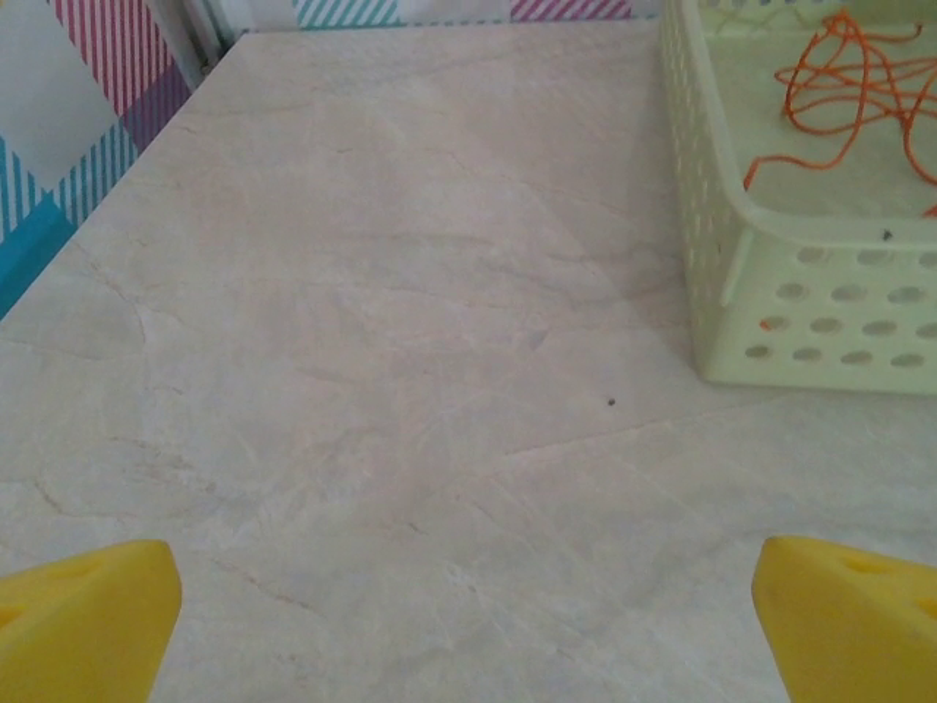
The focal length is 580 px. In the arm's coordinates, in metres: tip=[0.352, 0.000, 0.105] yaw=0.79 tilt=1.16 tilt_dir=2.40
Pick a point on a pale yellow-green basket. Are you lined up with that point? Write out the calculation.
Pale yellow-green basket: pixel (776, 314)
Spot straight below the gripper: (488, 681)
Offset right in the picture ~ 0.092 m
Offset up in the picture ~ 0.085 m
Picture right, in the arm's axes = (cos(yaw), sin(yaw)) = (cos(0.79), sin(0.79)) = (0.704, 0.710)
Picture up, in the arm's axes = (-sin(yaw), cos(yaw)) = (-0.710, 0.704)
Move = offset right * picture right + offset up * picture up = 0.092 * (0.704, 0.710) + 0.085 * (-0.710, 0.704) = (0.004, 0.125) m
Goal = tip + move = (0.352, 0.000) + (0.004, 0.125) = (0.356, 0.125) m
Length of the move = sqrt(0.004**2 + 0.125**2) = 0.125 m
Lined up (within 0.02 m)? 0.125 >= 0.02, so no
